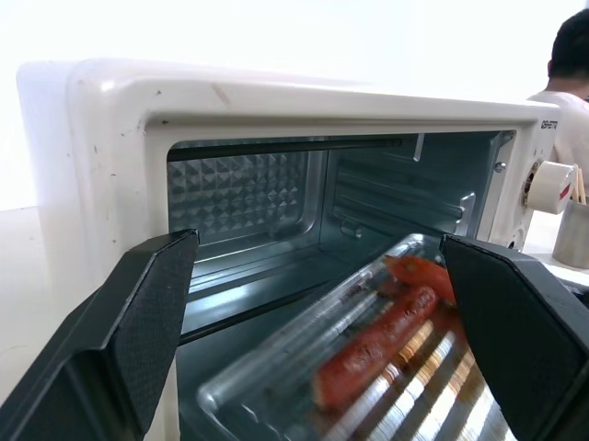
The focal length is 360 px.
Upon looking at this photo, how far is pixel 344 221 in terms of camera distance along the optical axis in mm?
440

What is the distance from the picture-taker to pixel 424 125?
17.8 cm

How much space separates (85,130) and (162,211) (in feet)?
0.09

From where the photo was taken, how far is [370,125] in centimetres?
14.9

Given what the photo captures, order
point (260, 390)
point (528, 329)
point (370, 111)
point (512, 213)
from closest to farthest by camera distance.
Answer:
point (528, 329), point (370, 111), point (260, 390), point (512, 213)

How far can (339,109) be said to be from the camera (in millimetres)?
126

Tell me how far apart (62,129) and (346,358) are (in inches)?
7.09

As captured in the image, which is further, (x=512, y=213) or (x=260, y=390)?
(x=512, y=213)

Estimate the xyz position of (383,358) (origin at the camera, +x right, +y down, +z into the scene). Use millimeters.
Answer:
(53, 81, 214)

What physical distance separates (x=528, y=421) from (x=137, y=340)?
73mm

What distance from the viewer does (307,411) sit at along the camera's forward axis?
0.19 m

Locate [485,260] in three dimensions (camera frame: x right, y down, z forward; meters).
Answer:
(0.043, 0.009, 0.082)

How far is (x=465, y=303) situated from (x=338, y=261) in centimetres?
33.7

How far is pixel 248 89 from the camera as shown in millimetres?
101

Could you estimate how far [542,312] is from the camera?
0.06 metres

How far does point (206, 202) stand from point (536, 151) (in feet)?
0.92

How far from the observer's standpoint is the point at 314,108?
11.9 cm

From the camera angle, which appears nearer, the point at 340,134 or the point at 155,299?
the point at 155,299

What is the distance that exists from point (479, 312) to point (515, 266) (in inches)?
0.61

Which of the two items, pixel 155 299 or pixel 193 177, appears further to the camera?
pixel 193 177

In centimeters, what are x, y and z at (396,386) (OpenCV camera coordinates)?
(5.8, 9.4, 20.6)

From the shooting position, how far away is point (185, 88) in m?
0.09

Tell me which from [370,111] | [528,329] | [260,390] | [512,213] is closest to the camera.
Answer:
[528,329]
